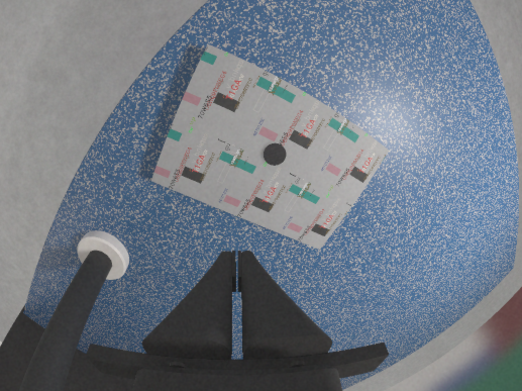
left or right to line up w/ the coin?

right

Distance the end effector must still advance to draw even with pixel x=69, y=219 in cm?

19.1

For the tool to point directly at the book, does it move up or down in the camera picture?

up

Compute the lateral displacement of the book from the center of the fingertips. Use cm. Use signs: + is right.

+0.3

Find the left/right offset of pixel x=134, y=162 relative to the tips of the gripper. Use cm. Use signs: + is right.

-12.9

